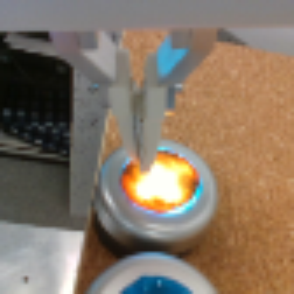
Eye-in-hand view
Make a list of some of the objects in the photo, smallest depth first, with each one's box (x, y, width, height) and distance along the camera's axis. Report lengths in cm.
1. round silver metal container: [88, 252, 129, 42], 16.5 cm
2. round silver metal container: [94, 140, 123, 112], 18.7 cm

